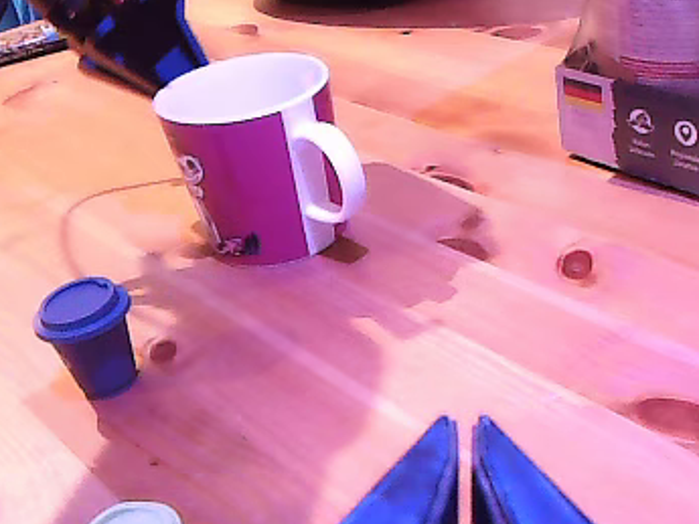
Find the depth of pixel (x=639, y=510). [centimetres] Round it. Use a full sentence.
The estimated depth of pixel (x=639, y=510) from the camera is 30 cm.
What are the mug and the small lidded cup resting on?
A wooden table
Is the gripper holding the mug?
No, the gripper's tips are empty.
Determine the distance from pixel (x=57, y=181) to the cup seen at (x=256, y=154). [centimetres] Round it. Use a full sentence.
The estimated distance from the cup seen at (x=256, y=154) to pixel (x=57, y=181) is 23 cm.
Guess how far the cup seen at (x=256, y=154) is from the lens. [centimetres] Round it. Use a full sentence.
The estimated depth of the cup seen at (x=256, y=154) from the camera is 43 cm.
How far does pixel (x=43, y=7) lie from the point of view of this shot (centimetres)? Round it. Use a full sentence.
Measured from the camera, pixel (x=43, y=7) is 47 cm away.
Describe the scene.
A pink and white mug stands on a knotty wooden table, with a small dark blue lidded cup nearby. A box with a flag printed on it sits at the upper right, and a dark object is behind the mug. Two blue gripper tips reach in from the bottom edge.
